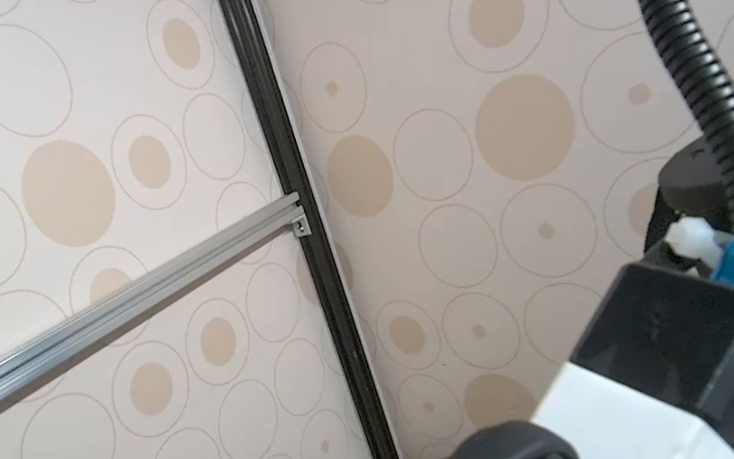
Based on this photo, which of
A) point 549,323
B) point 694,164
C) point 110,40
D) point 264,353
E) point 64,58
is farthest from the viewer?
point 264,353

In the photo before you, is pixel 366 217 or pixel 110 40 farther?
pixel 366 217

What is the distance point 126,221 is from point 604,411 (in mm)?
634

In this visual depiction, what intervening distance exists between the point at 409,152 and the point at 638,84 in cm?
25.3

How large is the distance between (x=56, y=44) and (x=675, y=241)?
64.9 cm

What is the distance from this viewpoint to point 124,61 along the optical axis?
2.297 feet

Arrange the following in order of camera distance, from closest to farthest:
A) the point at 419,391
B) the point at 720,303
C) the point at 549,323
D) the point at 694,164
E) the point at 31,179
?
the point at 720,303 < the point at 694,164 < the point at 31,179 < the point at 549,323 < the point at 419,391

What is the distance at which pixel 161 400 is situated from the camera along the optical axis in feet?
2.188

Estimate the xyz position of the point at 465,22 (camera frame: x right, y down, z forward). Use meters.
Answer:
(0.099, -0.202, 0.706)

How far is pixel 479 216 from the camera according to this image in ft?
2.499

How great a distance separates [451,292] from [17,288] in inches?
20.52

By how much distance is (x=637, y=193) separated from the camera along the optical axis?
0.666 metres

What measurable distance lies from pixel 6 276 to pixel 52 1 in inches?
11.16

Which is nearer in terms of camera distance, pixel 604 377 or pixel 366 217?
pixel 604 377

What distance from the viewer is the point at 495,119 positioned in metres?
0.718

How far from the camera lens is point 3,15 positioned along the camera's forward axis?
0.592 m

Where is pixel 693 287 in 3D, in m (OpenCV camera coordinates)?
(0.063, 0.012, 0.129)

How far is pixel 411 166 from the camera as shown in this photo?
79.1 cm

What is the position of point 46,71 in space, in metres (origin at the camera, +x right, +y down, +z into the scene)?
(-0.339, -0.154, 0.618)

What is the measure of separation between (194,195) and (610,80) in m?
0.469

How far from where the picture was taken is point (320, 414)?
87.6cm

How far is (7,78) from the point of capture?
58.3 centimetres

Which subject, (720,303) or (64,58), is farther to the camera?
(64,58)
